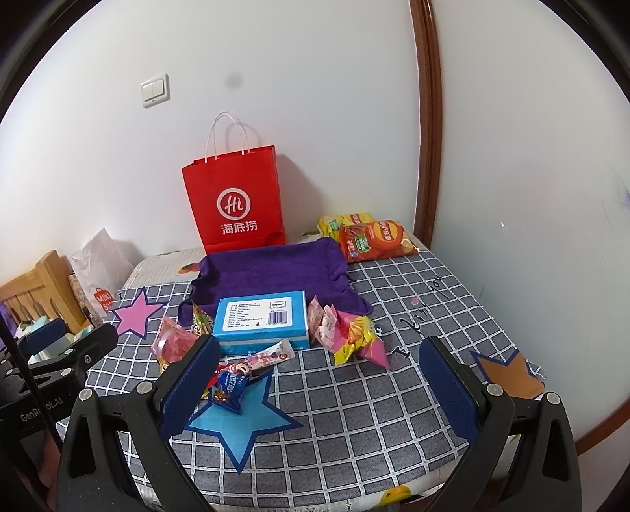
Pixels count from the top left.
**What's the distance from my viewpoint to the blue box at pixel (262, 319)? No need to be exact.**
approx. 37 cm

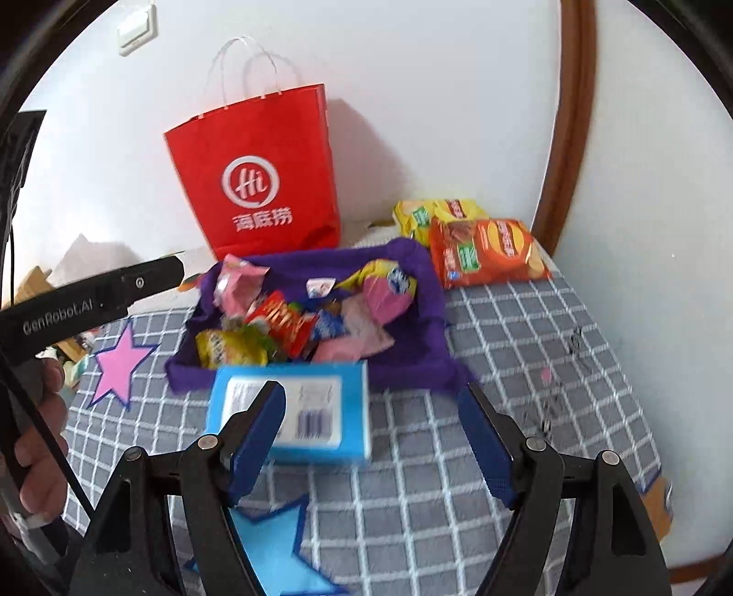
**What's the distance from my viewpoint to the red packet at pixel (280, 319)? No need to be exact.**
approx. 29 cm

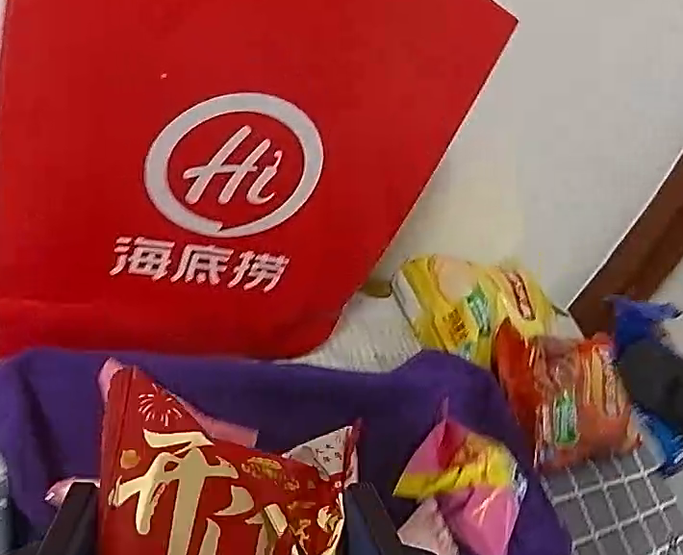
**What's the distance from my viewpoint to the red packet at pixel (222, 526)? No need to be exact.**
approx. 10 cm

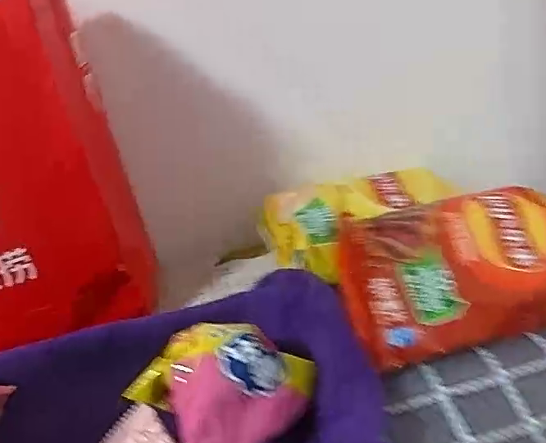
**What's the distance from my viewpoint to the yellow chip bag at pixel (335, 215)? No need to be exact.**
approx. 38 cm

